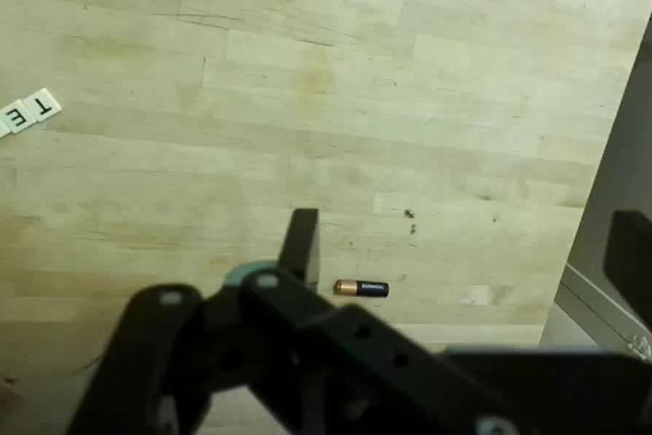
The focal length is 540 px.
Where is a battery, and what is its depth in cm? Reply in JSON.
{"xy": [362, 288], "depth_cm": 49.6}
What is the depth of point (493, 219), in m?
0.523
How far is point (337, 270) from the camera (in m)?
0.497
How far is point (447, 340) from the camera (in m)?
0.561
